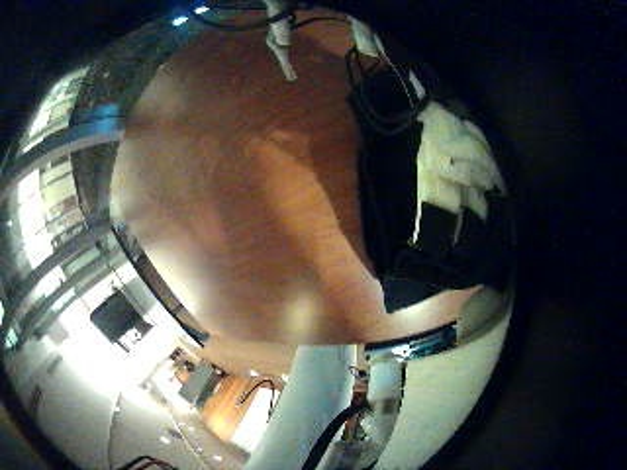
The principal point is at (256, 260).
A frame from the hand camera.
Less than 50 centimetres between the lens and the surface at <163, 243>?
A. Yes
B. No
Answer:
A
